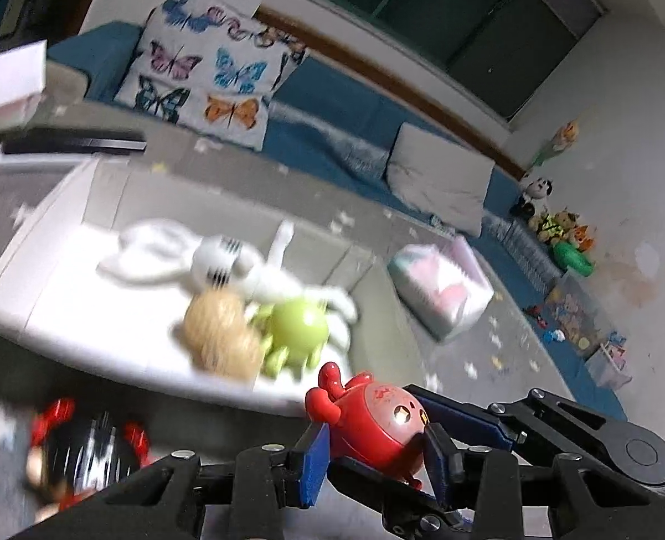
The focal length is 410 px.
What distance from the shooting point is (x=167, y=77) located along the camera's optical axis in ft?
4.34

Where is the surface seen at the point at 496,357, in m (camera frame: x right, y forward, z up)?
(0.230, 0.537, -0.119)

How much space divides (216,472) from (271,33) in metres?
1.77

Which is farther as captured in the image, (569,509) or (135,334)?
(135,334)

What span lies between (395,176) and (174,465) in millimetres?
2020

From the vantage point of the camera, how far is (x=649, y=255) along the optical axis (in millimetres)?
1719

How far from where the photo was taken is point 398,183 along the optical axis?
1997 mm

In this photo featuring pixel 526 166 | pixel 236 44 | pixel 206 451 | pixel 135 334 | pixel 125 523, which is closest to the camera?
pixel 125 523

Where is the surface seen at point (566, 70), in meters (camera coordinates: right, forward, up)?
(1.707, 2.519, 1.617)

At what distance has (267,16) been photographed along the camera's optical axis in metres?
1.81

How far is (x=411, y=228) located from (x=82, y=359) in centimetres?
63.3

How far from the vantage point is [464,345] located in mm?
513

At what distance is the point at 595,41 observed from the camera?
2325 mm

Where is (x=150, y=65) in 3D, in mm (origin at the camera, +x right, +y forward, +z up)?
(-690, 1298, 783)

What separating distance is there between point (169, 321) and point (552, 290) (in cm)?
203.9

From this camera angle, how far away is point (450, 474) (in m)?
0.10

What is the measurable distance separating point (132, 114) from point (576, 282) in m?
2.00

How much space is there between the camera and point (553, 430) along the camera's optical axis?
15.6 centimetres

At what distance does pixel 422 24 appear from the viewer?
7.799 feet

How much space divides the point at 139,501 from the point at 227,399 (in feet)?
0.40

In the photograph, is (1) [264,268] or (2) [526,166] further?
(2) [526,166]

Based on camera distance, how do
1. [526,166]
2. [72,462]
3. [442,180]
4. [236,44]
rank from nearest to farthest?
[72,462], [236,44], [442,180], [526,166]
